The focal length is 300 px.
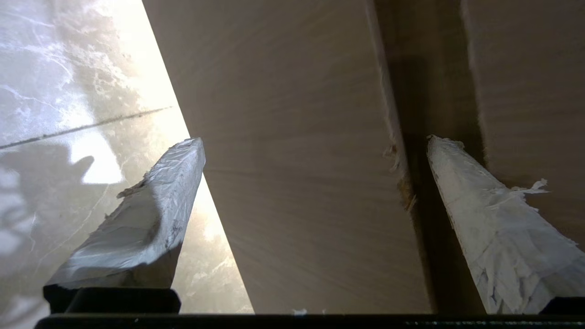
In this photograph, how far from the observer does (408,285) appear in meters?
0.140

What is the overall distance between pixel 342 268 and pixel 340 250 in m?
0.014

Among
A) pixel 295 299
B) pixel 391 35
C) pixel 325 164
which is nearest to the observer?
pixel 391 35

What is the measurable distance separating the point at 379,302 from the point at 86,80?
1.440 ft

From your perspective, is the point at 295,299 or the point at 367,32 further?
the point at 295,299

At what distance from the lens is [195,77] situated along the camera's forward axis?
0.730 ft

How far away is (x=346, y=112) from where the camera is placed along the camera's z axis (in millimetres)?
140

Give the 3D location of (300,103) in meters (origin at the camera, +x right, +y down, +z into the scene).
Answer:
(0.004, -0.033, 0.154)

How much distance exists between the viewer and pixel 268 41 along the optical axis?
155mm

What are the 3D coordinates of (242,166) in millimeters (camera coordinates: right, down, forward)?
(-37, 0, 213)

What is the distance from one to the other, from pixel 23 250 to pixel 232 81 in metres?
0.371

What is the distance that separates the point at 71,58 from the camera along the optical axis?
0.377 metres

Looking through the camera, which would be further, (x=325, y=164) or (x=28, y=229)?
(x=28, y=229)

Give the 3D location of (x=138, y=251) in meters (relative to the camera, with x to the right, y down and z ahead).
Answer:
(-0.036, 0.020, 0.068)

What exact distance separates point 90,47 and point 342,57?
40.2 centimetres

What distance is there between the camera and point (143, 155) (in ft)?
1.438

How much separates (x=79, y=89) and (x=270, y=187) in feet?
1.143

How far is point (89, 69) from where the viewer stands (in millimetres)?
389

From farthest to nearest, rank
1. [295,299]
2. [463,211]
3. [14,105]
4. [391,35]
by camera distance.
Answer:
[14,105], [295,299], [391,35], [463,211]

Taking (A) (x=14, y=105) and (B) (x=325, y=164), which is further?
(A) (x=14, y=105)

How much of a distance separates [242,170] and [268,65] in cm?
8.4

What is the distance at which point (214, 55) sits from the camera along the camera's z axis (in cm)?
19.3

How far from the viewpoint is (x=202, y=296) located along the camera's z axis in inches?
19.40
